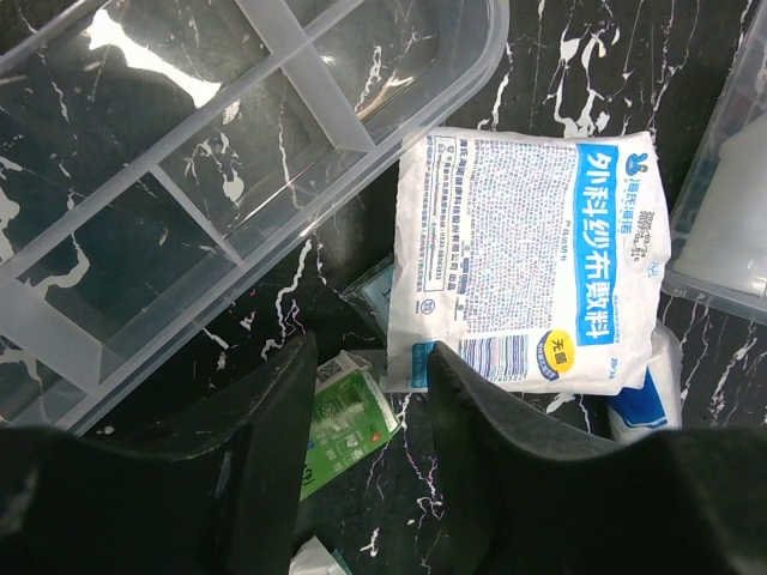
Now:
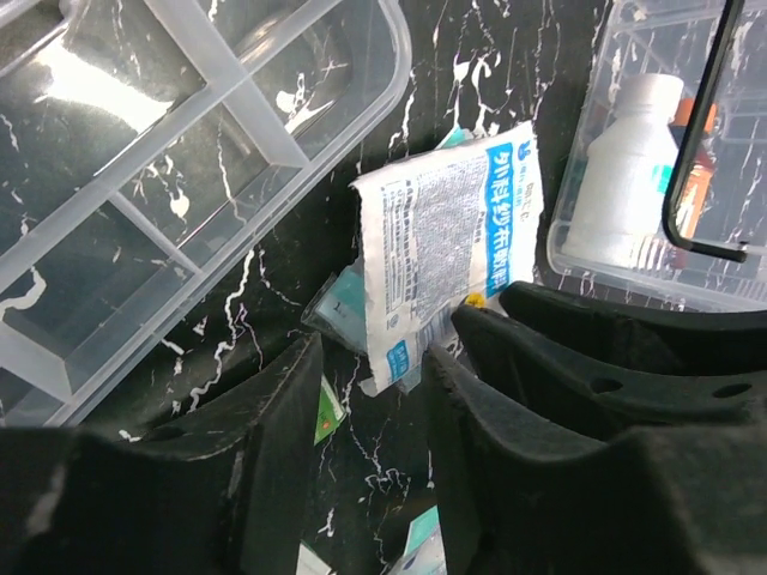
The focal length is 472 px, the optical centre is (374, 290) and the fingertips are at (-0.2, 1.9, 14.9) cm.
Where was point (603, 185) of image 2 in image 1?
[736, 191]
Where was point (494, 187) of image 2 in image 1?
[587, 195]
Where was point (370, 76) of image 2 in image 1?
[459, 50]
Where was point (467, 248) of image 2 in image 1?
[551, 265]
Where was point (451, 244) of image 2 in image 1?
[526, 251]
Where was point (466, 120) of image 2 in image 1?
[570, 108]
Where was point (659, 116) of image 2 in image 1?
out of view
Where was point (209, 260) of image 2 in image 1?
[256, 249]
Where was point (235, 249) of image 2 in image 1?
[285, 238]
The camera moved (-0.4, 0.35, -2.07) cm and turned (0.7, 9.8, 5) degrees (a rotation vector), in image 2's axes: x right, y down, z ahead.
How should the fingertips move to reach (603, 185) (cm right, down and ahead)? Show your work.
In image 1: (736, 191)
Lens distortion: small, but there's too little parallax to triangulate reliably
Estimated depth: about 24.5 cm
Right of the camera = (x - centre x) * depth / focal length = (603 - 374) * 24.5 / 472 = 11.9 cm
Down from the camera = (y - centre y) * depth / focal length = (185 - 290) * 24.5 / 472 = -5.5 cm
Offset = (right, down, depth) - fingertips = (11.9, -5.5, 24.5) - (-0.2, 1.9, 14.9) = (12.1, -7.4, 9.6) cm
Between the fingers? no
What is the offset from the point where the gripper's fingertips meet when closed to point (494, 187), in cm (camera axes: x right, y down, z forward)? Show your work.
In image 1: (587, 195)
Lens distortion: small
Corrected for the turn = (587, 195) rotated by (-0.7, -9.8, -5) degrees = (488, 193)
Disparity in x = 488 - 494 = -6 px, too small to triangulate
Estimated depth: about 18.5 cm
Right of the camera = (x - centre x) * depth / focal length = (494 - 374) * 18.5 / 472 = 4.7 cm
Down from the camera = (y - centre y) * depth / focal length = (187 - 290) * 18.5 / 472 = -4.0 cm
Offset = (right, down, depth) - fingertips = (4.7, -4.0, 18.5) - (-0.2, 1.9, 14.9) = (4.9, -5.9, 3.6) cm
Between the fingers? no
